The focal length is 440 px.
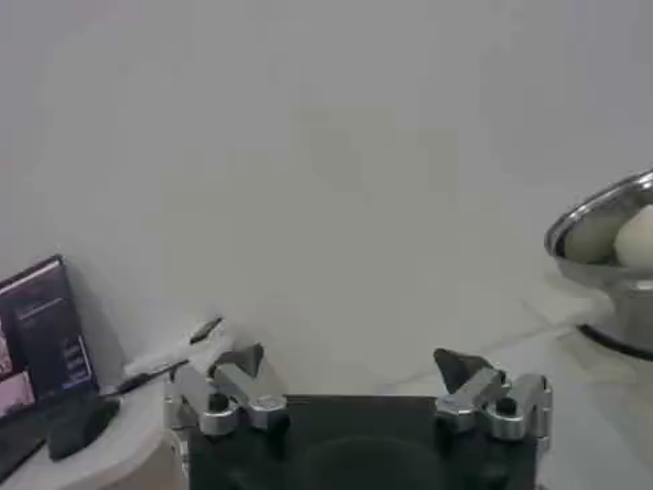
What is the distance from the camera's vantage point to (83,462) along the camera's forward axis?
489 millimetres

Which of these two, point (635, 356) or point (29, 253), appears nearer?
point (635, 356)

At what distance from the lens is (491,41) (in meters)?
0.634

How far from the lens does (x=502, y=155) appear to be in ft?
2.172

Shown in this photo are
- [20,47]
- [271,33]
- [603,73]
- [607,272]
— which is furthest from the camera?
[20,47]

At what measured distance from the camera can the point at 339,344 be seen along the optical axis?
2.497 feet

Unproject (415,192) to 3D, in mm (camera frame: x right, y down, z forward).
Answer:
(142, -83, 697)

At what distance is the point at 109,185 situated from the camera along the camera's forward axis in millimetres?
795

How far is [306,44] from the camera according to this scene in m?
0.692

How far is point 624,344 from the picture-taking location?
326 mm

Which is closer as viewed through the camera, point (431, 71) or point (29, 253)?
point (431, 71)

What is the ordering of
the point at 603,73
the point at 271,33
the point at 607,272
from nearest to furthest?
the point at 607,272, the point at 603,73, the point at 271,33

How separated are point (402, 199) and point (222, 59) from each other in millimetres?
371

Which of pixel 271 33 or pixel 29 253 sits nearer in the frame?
pixel 271 33

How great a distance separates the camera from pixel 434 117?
2.201 feet

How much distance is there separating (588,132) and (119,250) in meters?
0.804

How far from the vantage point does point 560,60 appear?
24.38 inches

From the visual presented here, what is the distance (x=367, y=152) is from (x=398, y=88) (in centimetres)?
10.6

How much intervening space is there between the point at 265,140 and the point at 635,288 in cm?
57.1

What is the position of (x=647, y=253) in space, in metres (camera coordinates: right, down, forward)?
(0.315, 0.009, 0.424)

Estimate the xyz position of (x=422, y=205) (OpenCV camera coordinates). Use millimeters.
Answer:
(153, -62, 699)

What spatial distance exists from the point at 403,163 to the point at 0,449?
30.42 inches

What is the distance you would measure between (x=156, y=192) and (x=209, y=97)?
191 mm
